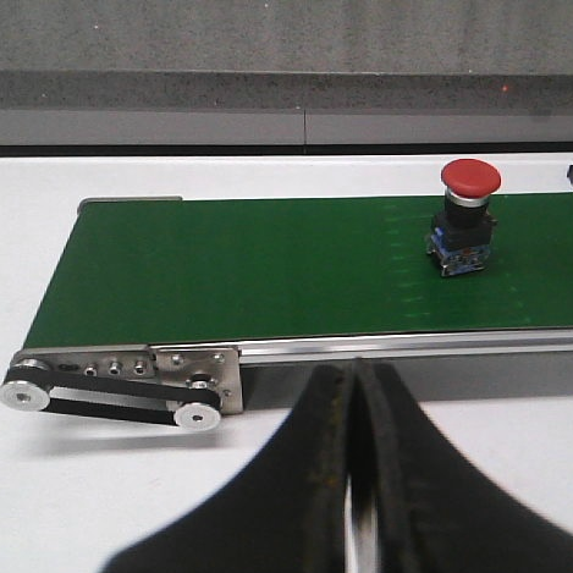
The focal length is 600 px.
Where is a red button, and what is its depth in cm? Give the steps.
Pixel: (469, 177)
Opposite edges: (441, 178), (500, 178)
Size in pixels = 500 - 441 = 59 px
True size ≈ 3.7 cm
Depth = focal length × true size / size in pixels = 600 × 3.7 / 59 = 37.6 cm
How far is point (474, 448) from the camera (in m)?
0.40
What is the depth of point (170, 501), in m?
0.36
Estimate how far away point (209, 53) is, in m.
0.62
